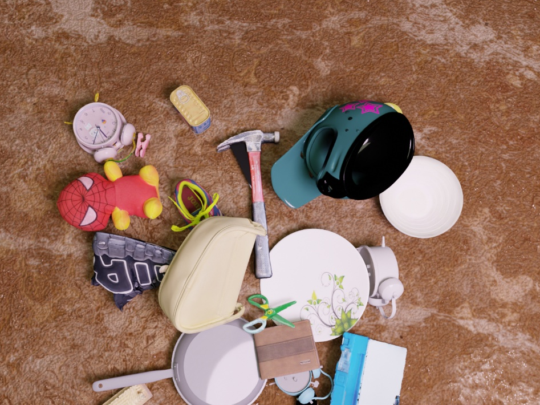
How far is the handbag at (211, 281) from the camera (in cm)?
102.7
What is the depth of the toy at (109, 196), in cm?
110.7
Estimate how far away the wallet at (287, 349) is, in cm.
104.3
